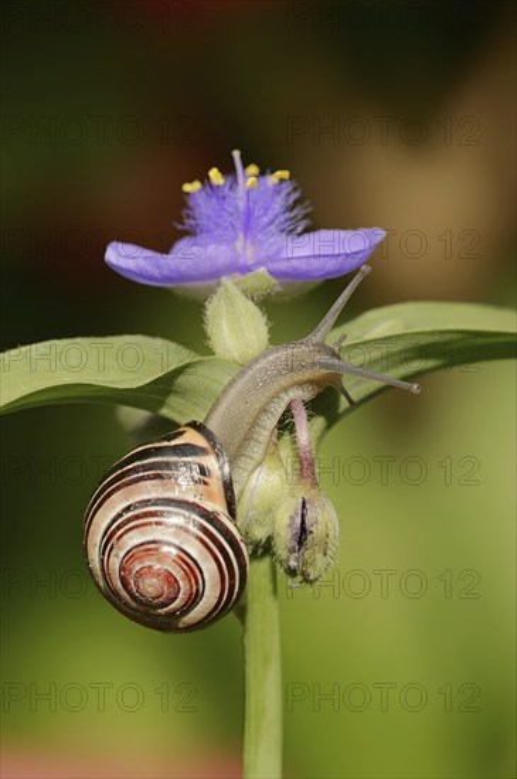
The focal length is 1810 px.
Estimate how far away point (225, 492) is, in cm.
17.4
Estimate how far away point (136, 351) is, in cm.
18.6
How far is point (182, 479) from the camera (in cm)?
17.3
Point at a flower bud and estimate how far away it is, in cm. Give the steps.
Position in the image: (262, 499)
Opposite edges: (251, 547), (275, 441)
Size in the image = √((275 - 251)² + (547 - 441)²) = 109 px
Real size ≈ 1.1 cm
Depth = focal length × real size / size in the image = 1810 × 1.1 / 109 = 18.3 cm
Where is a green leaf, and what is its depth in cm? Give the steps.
Position in the image: (415, 347)
Opposite edges: (315, 401), (514, 312)
Size in the image = √((514 - 315)² + (401 - 312)²) = 218 px
Real size ≈ 2.4 cm
Depth = focal length × real size / size in the image = 1810 × 2.4 / 218 = 19.9 cm
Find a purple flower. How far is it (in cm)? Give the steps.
Position in the image: (247, 235)
Opposite edges: (108, 247), (383, 230)
Size in the image = √((383 - 108)² + (247 - 230)²) = 276 px
Real size ≈ 3.0 cm
Depth = focal length × real size / size in the image = 1810 × 3.0 / 276 = 19.7 cm
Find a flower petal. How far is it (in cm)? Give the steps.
Position in the image: (173, 262)
Opposite edges: (106, 262), (237, 261)
Size in the image = √((237 - 106)² + (262 - 261)²) = 131 px
Real size ≈ 1.3 cm
Depth = focal length × real size / size in the image = 1810 × 1.3 / 131 = 18.0 cm
